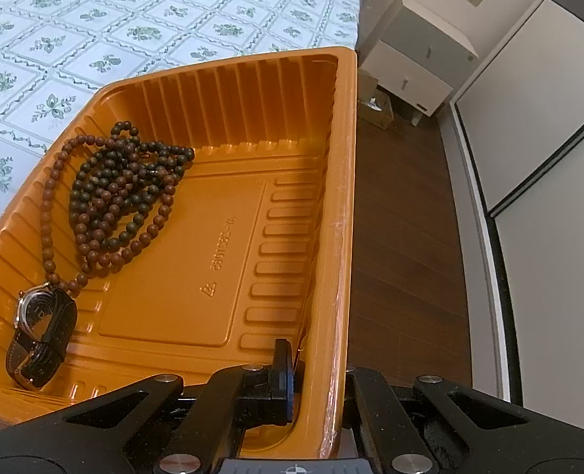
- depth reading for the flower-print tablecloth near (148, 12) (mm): 475
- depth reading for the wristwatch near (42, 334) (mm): 188
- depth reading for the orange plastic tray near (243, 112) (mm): 286
